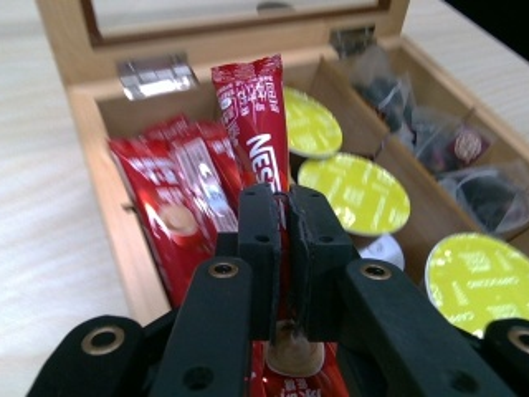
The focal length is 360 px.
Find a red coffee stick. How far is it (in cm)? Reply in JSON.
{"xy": [255, 116], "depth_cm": 11.0}
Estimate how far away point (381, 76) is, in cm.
22.2
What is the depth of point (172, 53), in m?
0.191
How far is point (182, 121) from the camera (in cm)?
20.1
